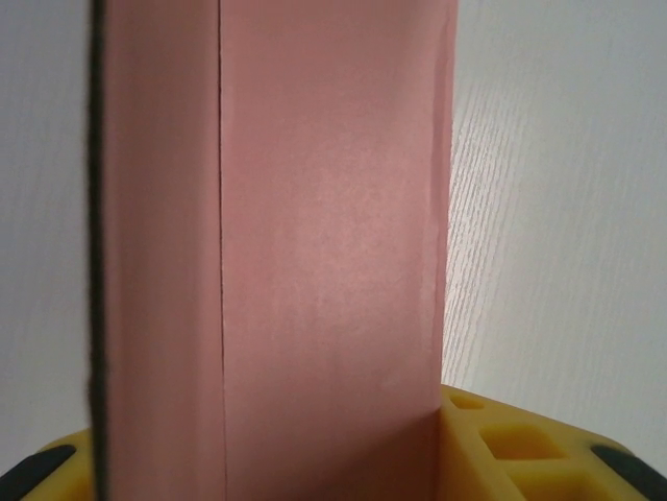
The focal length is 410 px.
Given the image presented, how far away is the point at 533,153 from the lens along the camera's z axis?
187mm

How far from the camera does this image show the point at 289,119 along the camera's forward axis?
0.211ft

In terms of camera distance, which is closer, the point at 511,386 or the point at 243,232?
the point at 243,232

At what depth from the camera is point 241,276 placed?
0.063 meters

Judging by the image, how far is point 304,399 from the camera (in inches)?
2.65

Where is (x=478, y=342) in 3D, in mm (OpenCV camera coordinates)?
(69, 42, 188)

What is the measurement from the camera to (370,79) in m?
0.067

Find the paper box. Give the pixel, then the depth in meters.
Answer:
(324, 251), 0.067 meters

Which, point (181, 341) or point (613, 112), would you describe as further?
point (613, 112)

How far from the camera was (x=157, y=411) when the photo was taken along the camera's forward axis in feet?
0.198

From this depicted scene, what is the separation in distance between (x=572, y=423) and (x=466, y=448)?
0.577ft

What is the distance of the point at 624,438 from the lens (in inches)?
8.08

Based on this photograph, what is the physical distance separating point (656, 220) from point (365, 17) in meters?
0.208

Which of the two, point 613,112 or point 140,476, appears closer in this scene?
point 140,476

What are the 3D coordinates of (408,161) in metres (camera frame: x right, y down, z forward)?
(0.013, -0.015, 0.070)

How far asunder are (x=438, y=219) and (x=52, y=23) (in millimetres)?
164

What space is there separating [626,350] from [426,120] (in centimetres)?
20.1

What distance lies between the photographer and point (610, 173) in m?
0.195
